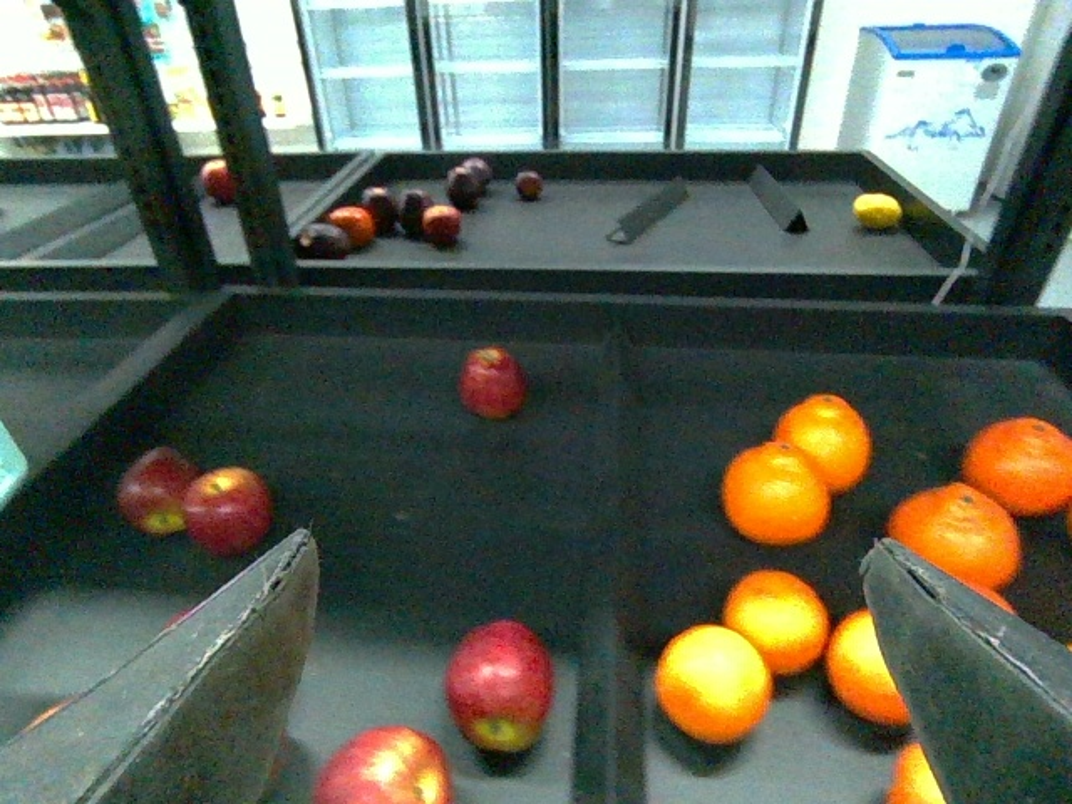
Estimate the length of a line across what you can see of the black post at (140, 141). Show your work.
True size ~ 8.1 cm
Edges: (116, 151), (173, 130)
Size in pixels = sqrt((173 - 116)**2 + (151 - 130)**2) = 61 px
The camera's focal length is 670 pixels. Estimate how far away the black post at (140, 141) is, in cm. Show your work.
Depth = focal length * true size / size in pixels = 670 * 8.1 / 61 = 89.0 cm
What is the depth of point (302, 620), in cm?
9.4
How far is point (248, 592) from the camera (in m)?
0.082
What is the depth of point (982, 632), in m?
0.077
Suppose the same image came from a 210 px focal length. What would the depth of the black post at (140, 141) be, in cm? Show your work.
Depth = focal length * true size / size in pixels = 210 * 8.1 / 61 = 27.9 cm
